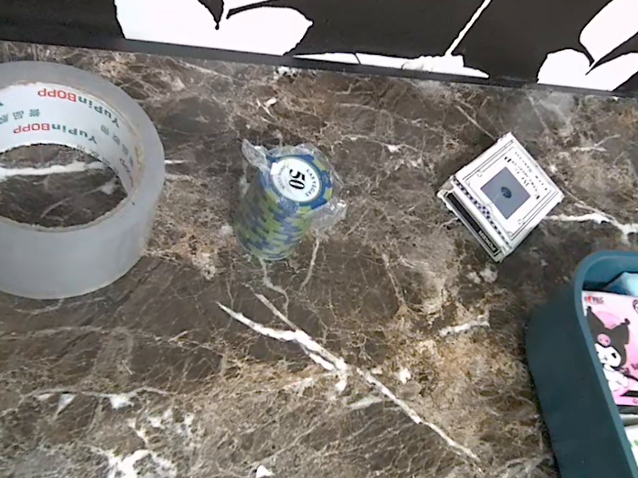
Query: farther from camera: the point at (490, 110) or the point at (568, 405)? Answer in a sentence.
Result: Of the point at (490, 110) and the point at (568, 405), the camera is farther from the point at (490, 110).
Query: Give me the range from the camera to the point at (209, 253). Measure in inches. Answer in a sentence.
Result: The distance between the lens and the point at (209, 253) is 12.8 inches.
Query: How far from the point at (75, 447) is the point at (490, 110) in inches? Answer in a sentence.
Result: The estimated distance from the point at (75, 447) to the point at (490, 110) is 15.7 inches.
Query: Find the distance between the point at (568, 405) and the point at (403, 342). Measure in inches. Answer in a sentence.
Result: As the crow flies, the point at (568, 405) to the point at (403, 342) is 4.0 inches.
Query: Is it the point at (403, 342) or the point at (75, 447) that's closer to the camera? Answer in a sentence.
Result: The nearer to the camera, of the point at (403, 342) and the point at (75, 447), is the point at (75, 447).
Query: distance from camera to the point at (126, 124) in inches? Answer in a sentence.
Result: The distance between the camera and the point at (126, 124) comes out to 11.7 inches.
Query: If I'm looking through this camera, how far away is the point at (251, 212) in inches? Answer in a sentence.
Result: The distance between the camera and the point at (251, 212) comes out to 12.5 inches.
